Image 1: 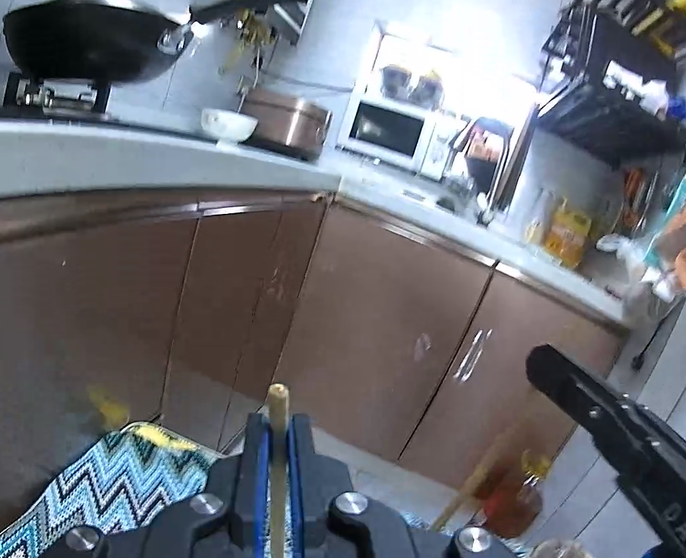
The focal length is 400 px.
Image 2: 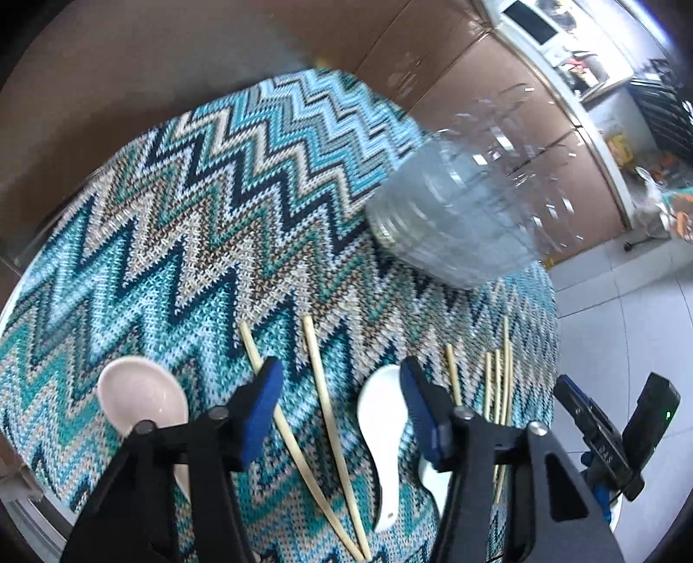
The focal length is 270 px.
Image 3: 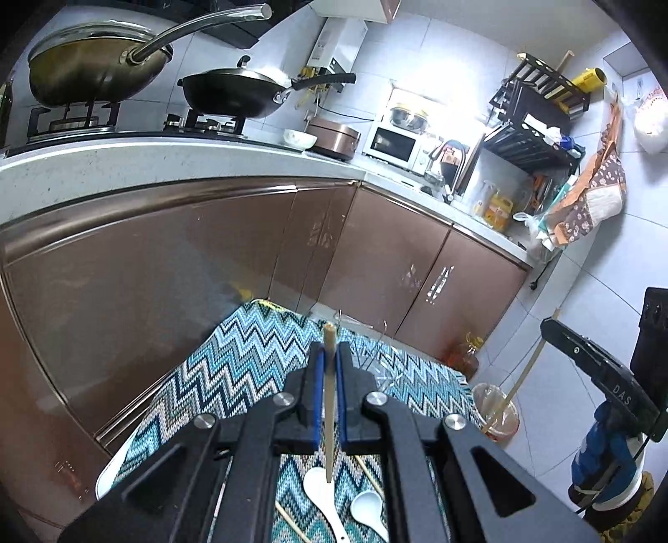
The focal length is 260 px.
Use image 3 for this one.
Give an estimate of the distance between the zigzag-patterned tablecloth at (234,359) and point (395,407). 16.1 inches.
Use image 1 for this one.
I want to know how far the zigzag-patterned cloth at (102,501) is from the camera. 11.9 inches.
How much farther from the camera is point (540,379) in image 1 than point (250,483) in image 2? 1.3 inches.
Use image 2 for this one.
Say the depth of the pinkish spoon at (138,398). 3.6 inches.
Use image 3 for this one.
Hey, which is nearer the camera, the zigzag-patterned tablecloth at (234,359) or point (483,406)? The zigzag-patterned tablecloth at (234,359).
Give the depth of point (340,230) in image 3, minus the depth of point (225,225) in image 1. 24.9 inches.
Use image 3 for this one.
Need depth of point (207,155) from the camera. 10.3 inches.
